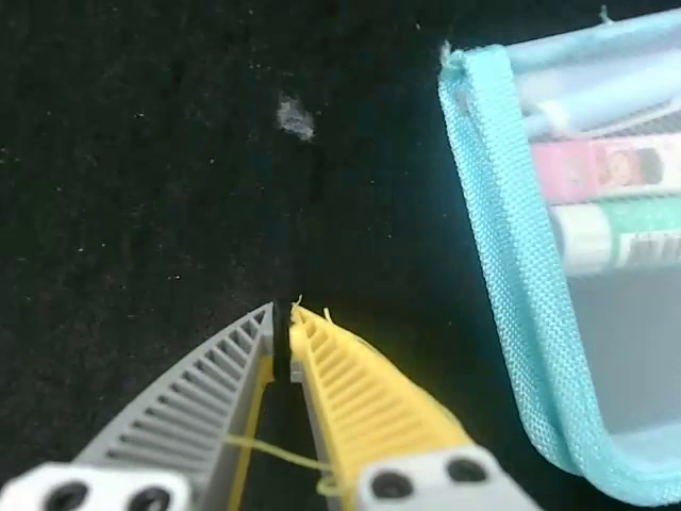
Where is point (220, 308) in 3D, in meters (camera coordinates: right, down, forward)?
(-0.041, 0.017, 0.165)

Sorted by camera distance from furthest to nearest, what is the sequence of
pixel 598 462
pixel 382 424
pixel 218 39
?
1. pixel 218 39
2. pixel 598 462
3. pixel 382 424

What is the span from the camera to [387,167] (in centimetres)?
17.2

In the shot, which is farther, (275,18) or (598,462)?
(275,18)

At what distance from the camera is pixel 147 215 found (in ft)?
0.569

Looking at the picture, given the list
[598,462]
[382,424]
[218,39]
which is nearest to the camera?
[382,424]

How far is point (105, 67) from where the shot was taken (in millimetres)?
186

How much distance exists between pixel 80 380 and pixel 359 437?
116 mm

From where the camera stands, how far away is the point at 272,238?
0.169 m

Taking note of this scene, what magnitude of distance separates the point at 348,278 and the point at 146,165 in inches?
3.37

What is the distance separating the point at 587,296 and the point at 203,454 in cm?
12.6

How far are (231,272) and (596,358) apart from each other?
0.401 ft

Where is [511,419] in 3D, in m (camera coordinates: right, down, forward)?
(0.055, 0.052, 0.155)

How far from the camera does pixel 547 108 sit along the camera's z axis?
0.163m

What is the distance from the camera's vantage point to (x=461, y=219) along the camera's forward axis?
0.547ft

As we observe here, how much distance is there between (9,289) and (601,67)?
0.721ft

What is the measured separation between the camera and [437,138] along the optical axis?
0.173 metres

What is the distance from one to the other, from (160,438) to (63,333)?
3.95 inches

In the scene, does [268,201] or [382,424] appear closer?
[382,424]

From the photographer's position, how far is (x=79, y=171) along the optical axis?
0.584 ft

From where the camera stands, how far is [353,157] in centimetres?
17.3

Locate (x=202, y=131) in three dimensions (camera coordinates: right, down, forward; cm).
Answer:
(-5.1, -4.7, 17.9)
